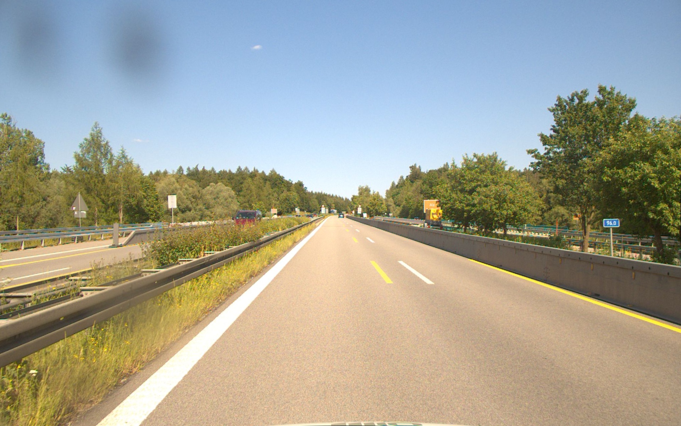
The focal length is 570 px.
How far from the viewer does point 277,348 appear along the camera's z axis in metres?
6.50

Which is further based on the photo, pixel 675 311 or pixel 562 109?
pixel 562 109

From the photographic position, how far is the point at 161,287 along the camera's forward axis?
754 cm

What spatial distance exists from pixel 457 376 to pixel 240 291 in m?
6.37

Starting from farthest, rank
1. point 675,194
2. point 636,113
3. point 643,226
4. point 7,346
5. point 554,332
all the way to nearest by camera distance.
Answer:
point 636,113, point 643,226, point 675,194, point 554,332, point 7,346

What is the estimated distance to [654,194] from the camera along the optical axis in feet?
64.4

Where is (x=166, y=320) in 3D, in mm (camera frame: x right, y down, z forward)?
(-2179, 1278, 6953)

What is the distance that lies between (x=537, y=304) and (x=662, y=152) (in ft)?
38.6

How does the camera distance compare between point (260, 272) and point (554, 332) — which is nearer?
point (554, 332)

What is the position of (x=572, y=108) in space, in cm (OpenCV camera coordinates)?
(1143, -487, 2893)

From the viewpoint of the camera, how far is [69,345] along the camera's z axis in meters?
5.46

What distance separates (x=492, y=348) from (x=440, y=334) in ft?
2.74

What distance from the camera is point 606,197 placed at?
74.9 ft

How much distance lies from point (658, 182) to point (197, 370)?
1742 cm

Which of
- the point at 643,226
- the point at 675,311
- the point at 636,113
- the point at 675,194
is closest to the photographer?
the point at 675,311

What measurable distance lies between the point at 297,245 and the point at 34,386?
73.9 ft

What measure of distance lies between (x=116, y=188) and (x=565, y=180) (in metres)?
43.7

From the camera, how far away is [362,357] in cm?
621

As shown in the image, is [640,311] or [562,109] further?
[562,109]

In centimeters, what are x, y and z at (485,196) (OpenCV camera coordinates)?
(1099, -94, 4516)

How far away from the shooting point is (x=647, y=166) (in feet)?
61.9

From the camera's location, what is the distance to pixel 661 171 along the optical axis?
1896cm

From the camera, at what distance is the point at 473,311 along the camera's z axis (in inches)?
355
